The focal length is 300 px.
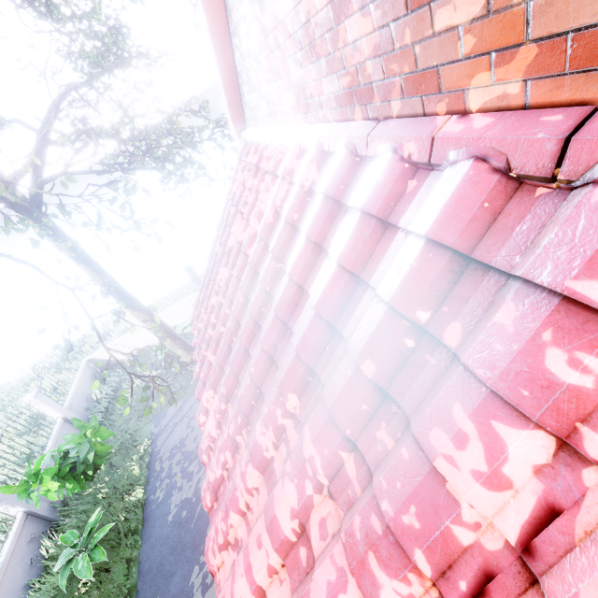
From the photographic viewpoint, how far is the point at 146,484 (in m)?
8.79

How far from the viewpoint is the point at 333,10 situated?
2004 mm

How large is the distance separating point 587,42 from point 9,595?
12.7m

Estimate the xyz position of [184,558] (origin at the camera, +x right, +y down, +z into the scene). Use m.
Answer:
(-2.60, 5.88, 6.79)

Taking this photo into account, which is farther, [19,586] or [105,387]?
[105,387]

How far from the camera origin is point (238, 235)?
5.01 metres

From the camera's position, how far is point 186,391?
11125 mm

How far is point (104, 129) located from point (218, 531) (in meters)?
8.20

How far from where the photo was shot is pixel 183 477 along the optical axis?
27.4 feet

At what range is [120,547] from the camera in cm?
749

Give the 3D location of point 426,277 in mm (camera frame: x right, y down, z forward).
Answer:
(647, -107, 1517)

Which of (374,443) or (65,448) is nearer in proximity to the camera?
(374,443)

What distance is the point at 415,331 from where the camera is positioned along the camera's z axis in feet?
5.12

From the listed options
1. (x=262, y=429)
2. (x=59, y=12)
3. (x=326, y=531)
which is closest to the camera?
(x=326, y=531)

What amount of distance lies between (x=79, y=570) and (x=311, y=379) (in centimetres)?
884

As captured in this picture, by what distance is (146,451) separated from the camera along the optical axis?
975 cm

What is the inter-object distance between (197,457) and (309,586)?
7.98 m

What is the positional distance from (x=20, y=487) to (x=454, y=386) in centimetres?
1066

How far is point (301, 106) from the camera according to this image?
332 centimetres

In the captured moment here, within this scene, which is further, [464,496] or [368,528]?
[368,528]

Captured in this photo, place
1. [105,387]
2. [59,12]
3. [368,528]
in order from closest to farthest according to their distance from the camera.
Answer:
1. [368,528]
2. [59,12]
3. [105,387]

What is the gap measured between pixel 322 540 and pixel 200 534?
6.96 m

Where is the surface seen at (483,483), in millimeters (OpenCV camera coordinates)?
(680, 680, 1103)
